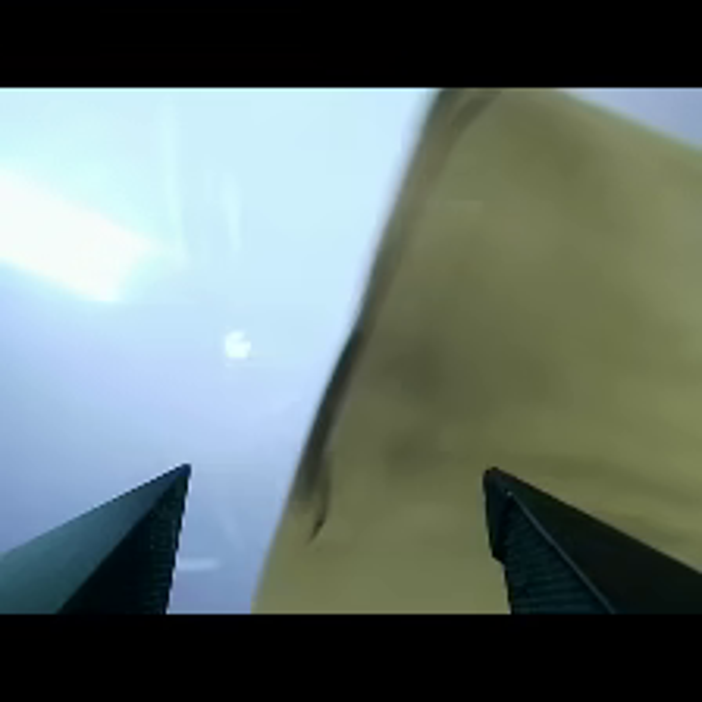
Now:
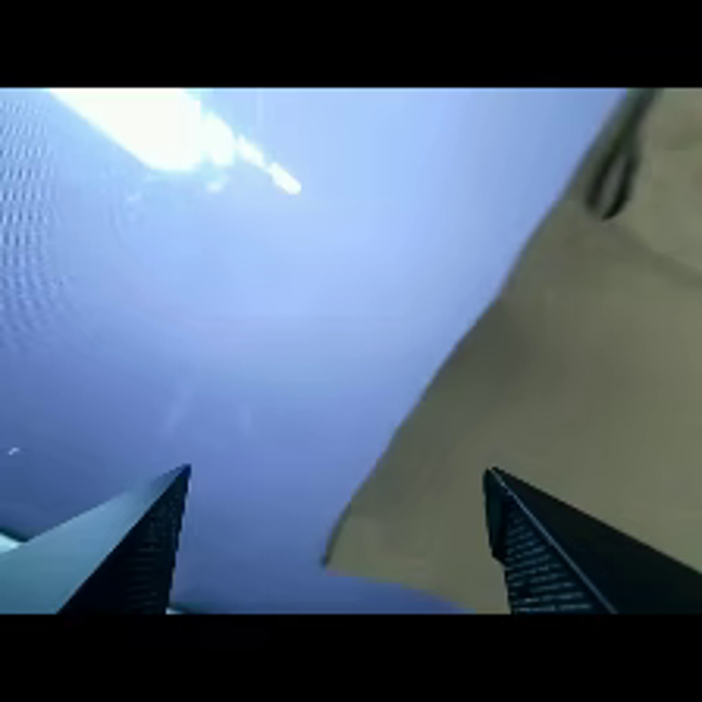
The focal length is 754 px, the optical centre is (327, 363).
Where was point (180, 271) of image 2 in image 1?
out of view
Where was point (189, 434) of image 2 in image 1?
out of view
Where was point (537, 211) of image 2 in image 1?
[277, 512]
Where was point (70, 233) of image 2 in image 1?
out of view
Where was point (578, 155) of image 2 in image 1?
[295, 463]
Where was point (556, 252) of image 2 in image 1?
[306, 538]
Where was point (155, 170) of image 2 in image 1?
out of view
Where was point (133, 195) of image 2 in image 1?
out of view
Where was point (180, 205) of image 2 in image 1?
out of view
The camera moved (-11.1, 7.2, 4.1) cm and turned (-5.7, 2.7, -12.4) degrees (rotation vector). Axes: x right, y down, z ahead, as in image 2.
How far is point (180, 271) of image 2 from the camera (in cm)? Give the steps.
Same point in image 1: out of view, so can't triangulate
Depth by eye ≈ 24.5 cm
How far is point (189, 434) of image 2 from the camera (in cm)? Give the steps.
Same point in image 1: out of view, so can't triangulate
Depth by eye ≈ 27.0 cm
